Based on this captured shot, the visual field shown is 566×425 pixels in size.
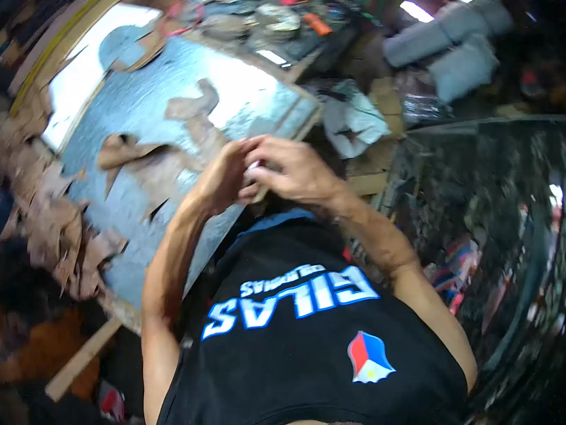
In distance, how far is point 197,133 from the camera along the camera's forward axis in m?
0.475

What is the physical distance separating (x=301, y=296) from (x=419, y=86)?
2120 millimetres

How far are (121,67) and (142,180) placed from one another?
0.417m

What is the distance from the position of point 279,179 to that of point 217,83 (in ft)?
1.335

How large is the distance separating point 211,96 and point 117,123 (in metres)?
0.306

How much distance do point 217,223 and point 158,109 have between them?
364 mm

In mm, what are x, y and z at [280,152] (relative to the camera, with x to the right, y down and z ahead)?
(-3, -80, 281)

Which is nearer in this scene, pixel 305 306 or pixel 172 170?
pixel 305 306

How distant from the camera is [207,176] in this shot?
0.270 metres

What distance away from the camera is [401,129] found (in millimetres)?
1393

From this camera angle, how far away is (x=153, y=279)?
11.26 inches

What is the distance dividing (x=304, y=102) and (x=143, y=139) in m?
0.440

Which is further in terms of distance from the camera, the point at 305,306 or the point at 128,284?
the point at 128,284

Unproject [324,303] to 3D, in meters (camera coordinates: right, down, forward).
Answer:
(0.050, 0.107, 0.237)

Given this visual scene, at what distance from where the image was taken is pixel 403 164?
1457mm

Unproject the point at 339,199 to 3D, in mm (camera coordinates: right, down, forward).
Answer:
(78, -18, 293)

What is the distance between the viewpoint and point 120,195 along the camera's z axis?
472 millimetres

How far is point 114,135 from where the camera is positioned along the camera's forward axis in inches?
15.67

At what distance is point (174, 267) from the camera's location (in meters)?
0.298

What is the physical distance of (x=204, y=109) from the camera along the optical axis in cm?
47.9
